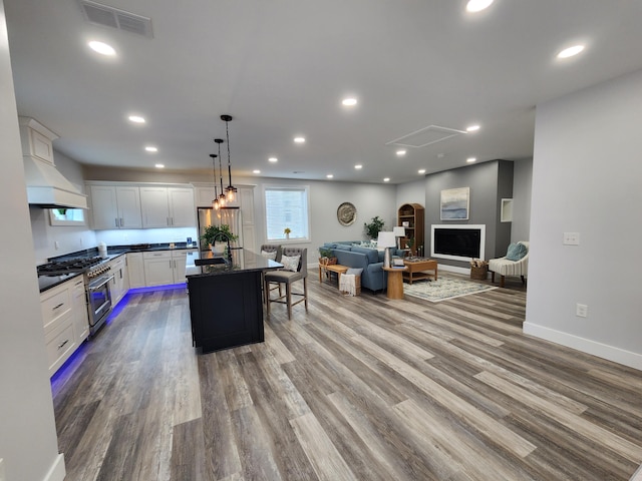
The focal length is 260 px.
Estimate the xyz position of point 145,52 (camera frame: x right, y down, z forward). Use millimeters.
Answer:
(-1318, -1416, 1959)

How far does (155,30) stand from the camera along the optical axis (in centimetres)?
174

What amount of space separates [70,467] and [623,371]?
4384mm

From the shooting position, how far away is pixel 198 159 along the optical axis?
17.0ft

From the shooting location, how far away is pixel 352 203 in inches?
343

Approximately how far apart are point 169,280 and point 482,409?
5.97 m

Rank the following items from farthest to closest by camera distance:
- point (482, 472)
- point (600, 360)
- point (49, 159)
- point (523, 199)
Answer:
point (523, 199), point (49, 159), point (600, 360), point (482, 472)

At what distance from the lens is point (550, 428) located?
5.79 feet

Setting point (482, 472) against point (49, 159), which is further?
point (49, 159)

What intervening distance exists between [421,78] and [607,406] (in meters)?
3.05

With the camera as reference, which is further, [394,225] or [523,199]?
[394,225]

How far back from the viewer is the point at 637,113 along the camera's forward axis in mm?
2387

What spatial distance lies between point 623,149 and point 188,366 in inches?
187

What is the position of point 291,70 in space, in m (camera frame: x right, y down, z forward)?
(-0.25, -1.46, 2.23)

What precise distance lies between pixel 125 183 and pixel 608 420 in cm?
761

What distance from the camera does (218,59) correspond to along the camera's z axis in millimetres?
2061

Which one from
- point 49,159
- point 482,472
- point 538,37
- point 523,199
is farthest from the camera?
point 523,199

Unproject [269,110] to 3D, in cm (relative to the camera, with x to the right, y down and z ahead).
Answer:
(-60, -150, 300)

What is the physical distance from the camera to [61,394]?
2268 mm

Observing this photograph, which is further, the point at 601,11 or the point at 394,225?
the point at 394,225

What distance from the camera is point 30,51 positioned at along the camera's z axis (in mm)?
1906

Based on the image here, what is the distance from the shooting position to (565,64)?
7.33 ft

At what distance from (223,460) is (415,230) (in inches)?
306
